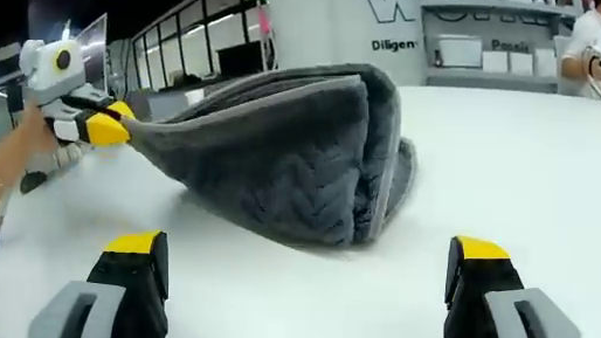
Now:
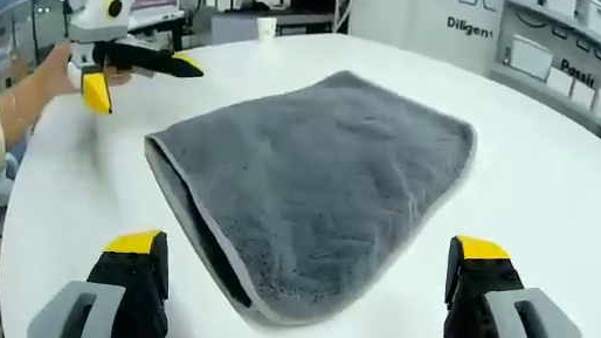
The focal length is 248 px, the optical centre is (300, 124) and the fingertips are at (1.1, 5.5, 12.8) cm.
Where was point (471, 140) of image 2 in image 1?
[409, 154]
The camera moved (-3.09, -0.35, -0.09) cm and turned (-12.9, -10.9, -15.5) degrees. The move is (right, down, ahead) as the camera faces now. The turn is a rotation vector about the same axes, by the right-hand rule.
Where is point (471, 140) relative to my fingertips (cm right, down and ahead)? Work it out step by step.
Match in image 1: (409, 154)
Lens distortion: too large to triangulate
Depth ≈ 25.7 cm
Right of the camera ≈ 21.5 cm
Down from the camera ≈ 2.0 cm
From the fingertips = (right, down, depth) - fingertips = (21.5, 2.0, 25.7) - (1.1, 5.5, 12.8) = (20.4, -3.5, 12.9) cm
Between the fingers? no
